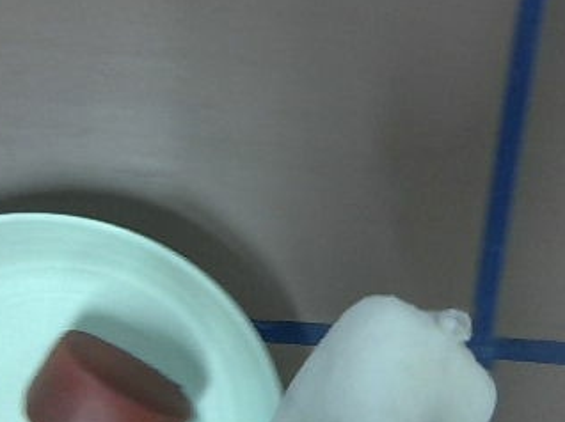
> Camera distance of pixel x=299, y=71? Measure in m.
About 0.330 m.
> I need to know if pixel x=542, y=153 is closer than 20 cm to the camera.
No.
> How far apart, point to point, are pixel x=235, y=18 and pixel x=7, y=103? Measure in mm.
About 98 mm.
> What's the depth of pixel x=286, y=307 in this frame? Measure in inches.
About 13.7 in.
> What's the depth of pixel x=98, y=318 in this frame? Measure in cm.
About 34.8 cm.
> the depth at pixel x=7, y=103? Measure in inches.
About 13.3 in.
